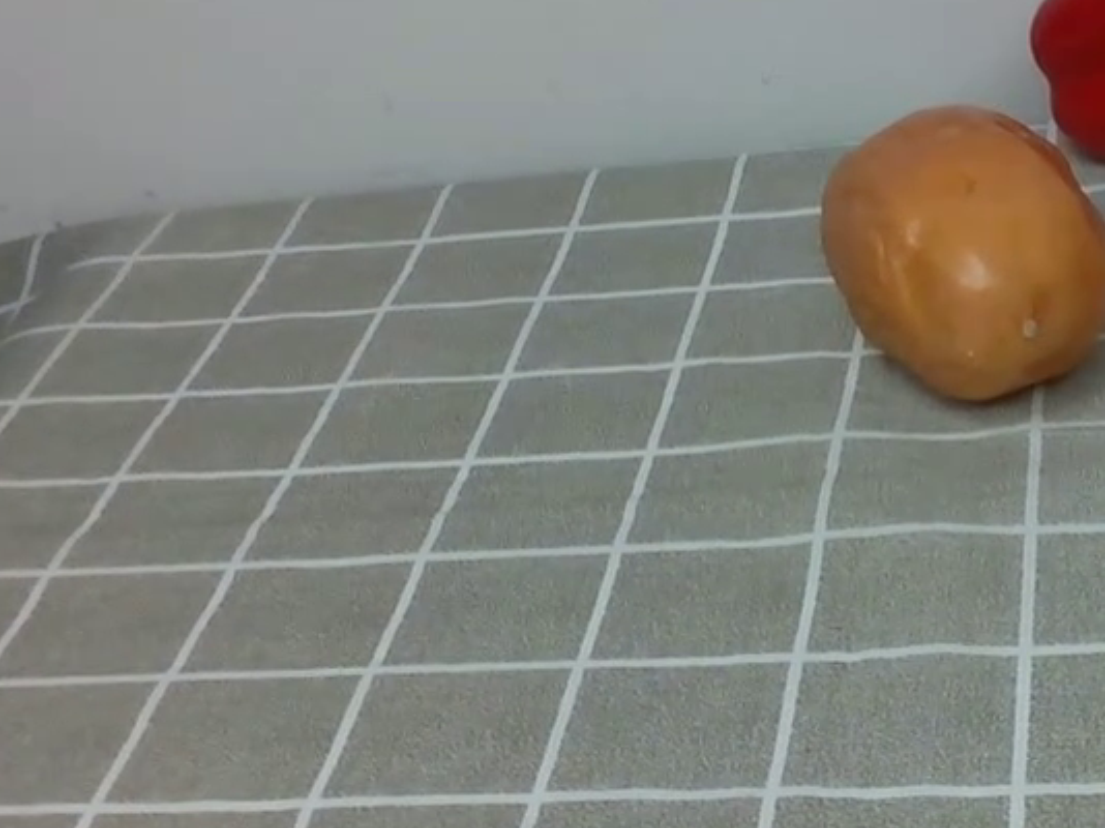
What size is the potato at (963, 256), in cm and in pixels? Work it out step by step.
Real size ≈ 6.0 cm
Edge pixels: (853, 317), (1084, 191)
Size in pixels = √((1084 − 853)² + (317 − 191)²) = 263 px
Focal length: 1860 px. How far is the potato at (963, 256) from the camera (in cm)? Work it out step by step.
Distance from the camera = focal length × real size ÷ size in pixels = 1860 × 6.0 ÷ 263 = 42.4 cm
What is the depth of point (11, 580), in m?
0.445
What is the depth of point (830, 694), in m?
0.370
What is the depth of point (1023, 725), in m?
0.356
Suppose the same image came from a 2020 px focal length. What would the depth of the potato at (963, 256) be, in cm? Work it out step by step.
Distance from the camera = focal length × real size ÷ size in pixels = 2020 × 6.0 ÷ 263 = 46.1 cm
